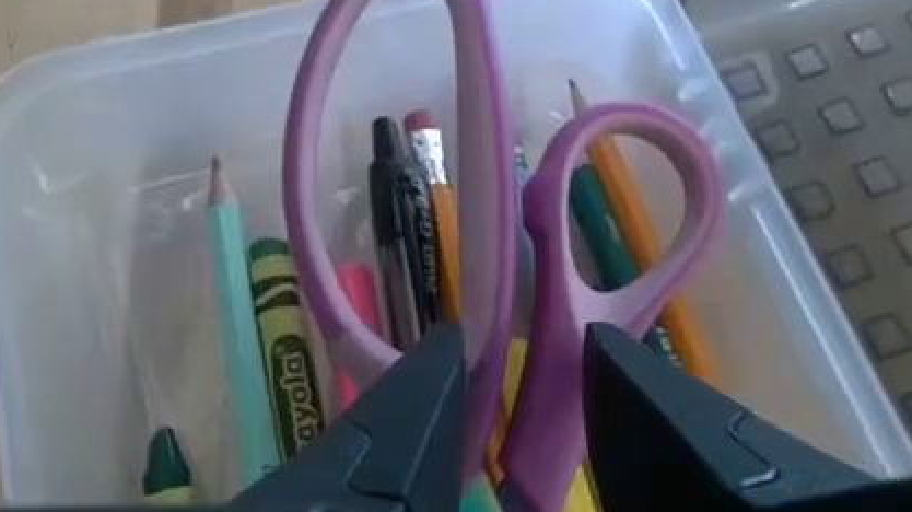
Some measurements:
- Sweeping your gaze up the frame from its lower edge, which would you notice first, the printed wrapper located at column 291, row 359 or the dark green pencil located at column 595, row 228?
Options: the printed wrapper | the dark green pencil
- the printed wrapper
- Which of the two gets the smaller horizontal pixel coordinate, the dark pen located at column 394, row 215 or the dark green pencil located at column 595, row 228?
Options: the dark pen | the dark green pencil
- the dark pen
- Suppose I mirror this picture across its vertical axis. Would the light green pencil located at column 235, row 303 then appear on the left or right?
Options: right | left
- right
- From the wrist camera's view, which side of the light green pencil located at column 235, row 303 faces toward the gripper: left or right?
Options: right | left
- right
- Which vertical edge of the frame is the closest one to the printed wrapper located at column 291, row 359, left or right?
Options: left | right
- left
